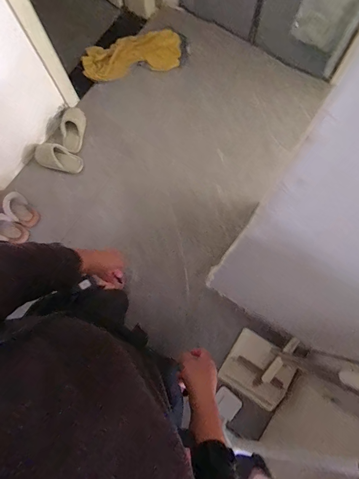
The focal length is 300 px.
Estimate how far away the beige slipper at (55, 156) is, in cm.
156.0
